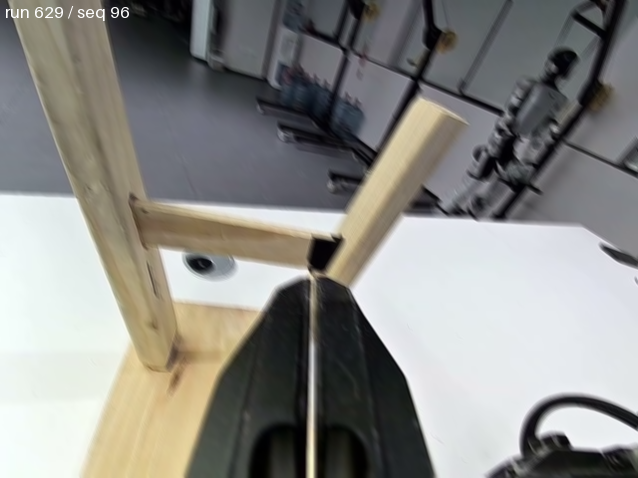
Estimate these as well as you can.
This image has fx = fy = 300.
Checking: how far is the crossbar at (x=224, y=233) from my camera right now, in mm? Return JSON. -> {"estimate_mm": 168}
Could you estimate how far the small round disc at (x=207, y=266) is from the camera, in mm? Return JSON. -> {"estimate_mm": 353}
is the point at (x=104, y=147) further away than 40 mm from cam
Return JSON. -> {"estimate": true}
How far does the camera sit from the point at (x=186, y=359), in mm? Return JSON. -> {"estimate_mm": 193}
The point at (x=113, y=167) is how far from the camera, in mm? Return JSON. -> {"estimate_mm": 118}
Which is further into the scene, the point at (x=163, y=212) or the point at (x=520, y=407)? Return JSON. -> {"estimate": "point at (x=520, y=407)"}
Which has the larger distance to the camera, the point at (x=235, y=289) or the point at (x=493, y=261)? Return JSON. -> {"estimate": "point at (x=493, y=261)"}
